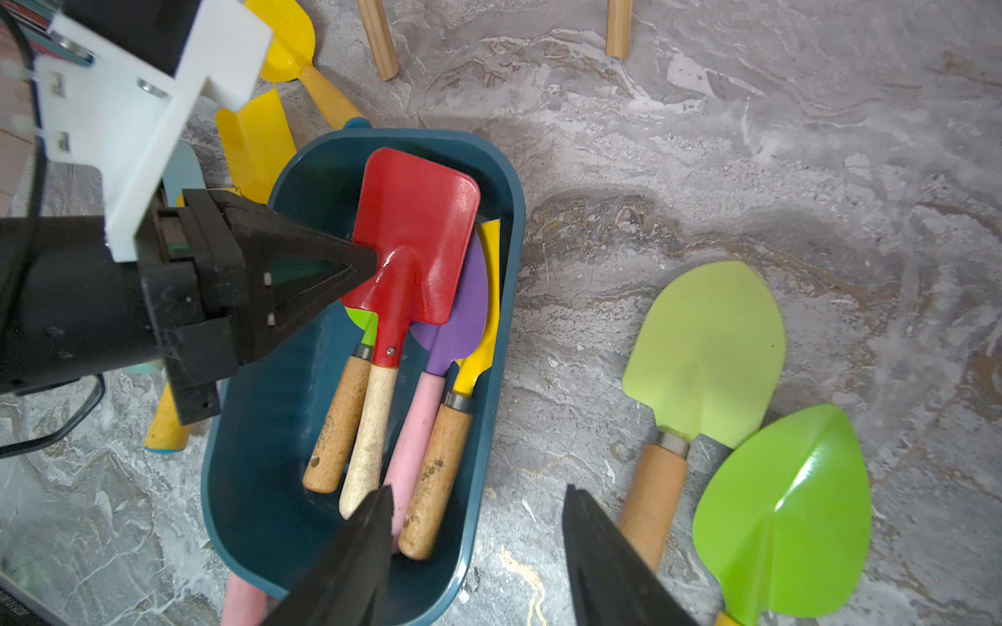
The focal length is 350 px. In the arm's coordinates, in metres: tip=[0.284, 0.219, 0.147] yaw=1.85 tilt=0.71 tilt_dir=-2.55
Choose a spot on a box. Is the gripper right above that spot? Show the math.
Box: pixel (254, 433)
Going straight down, the gripper lands at: (537, 438)
Offset right in the image ≈ -0.175 m
Offset up in the image ≈ 0.001 m
Image right, in the arm's axes = (cos(yaw), sin(yaw)) = (cos(1.85), sin(1.85)) = (-0.276, 0.961)
Image up, in the arm's axes = (-sin(yaw), cos(yaw)) = (-0.961, -0.276)
Move = offset right × image right + offset up × image up = -0.175 × (-0.276, 0.961) + 0.001 × (-0.961, -0.276) = (0.047, -0.168) m
Target = tip + move = (0.284, 0.219) + (0.047, -0.168) = (0.331, 0.051) m
Length of the move = √(0.047² + (-0.168)²) = 0.174 m
Lined up (within 0.02 m)? 0.174 ≥ 0.02, so no
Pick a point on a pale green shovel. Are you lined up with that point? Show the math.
Pale green shovel: pixel (705, 347)
Going straight down, the gripper lands at: (537, 438)
Offset right in the image ≈ 0.101 m
Offset up in the image ≈ 0.051 m
Image right, in the arm's axes = (cos(yaw), sin(yaw)) = (cos(1.85), sin(1.85)) = (-0.276, 0.961)
Image up, in the arm's axes = (-sin(yaw), cos(yaw)) = (-0.961, -0.276)
Move = offset right × image right + offset up × image up = 0.101 × (-0.276, 0.961) + 0.051 × (-0.961, -0.276) = (-0.077, 0.083) m
Target = tip + move = (0.284, 0.219) + (-0.077, 0.083) = (0.207, 0.302) m
Length of the move = √((-0.077)² + 0.083²) = 0.113 m
Lined up (within 0.02 m)? 0.113 ≥ 0.02, so no
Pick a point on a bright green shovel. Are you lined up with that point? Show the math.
Bright green shovel: pixel (785, 516)
Going straight down, the gripper lands at: (537, 438)
Offset right in the image ≈ 0.130 m
Offset up in the image ≈ -0.031 m
Image right, in the arm's axes = (cos(yaw), sin(yaw)) = (cos(1.85), sin(1.85)) = (-0.276, 0.961)
Image up, in the arm's axes = (-sin(yaw), cos(yaw)) = (-0.961, -0.276)
Move = offset right × image right + offset up × image up = 0.130 × (-0.276, 0.961) + (-0.031) × (-0.961, -0.276) = (-0.006, 0.133) m
Target = tip + move = (0.284, 0.219) + (-0.006, 0.133) = (0.278, 0.352) m
Length of the move = √((-0.006)² + 0.133²) = 0.133 m
Lined up (within 0.02 m)? 0.133 ≥ 0.02, so no
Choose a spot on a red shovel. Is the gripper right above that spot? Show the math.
Red shovel: pixel (418, 228)
Going straight down, the gripper lands at: (537, 438)
Offset right in the image ≈ -0.062 m
Offset up in the image ≈ 0.117 m
Image right, in the arm's axes = (cos(yaw), sin(yaw)) = (cos(1.85), sin(1.85)) = (-0.276, 0.961)
Image up, in the arm's axes = (-sin(yaw), cos(yaw)) = (-0.961, -0.276)
Move = offset right × image right + offset up × image up = -0.062 × (-0.276, 0.961) + 0.117 × (-0.961, -0.276) = (-0.095, -0.092) m
Target = tip + move = (0.284, 0.219) + (-0.095, -0.092) = (0.189, 0.127) m
Length of the move = √((-0.095)² + (-0.092)²) = 0.132 m
Lined up (within 0.02 m)? 0.132 ≥ 0.02, so no
